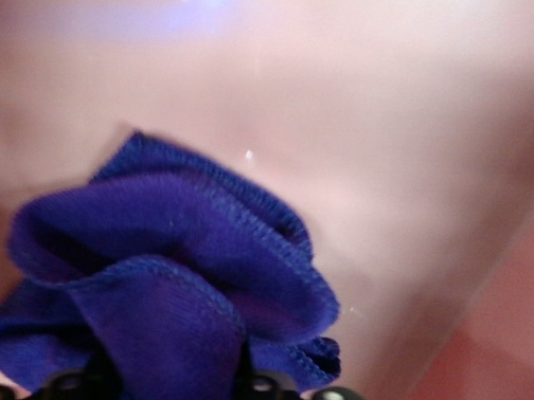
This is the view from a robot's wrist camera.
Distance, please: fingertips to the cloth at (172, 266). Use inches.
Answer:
About 1.9 inches.
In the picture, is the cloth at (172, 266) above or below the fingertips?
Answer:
Above.
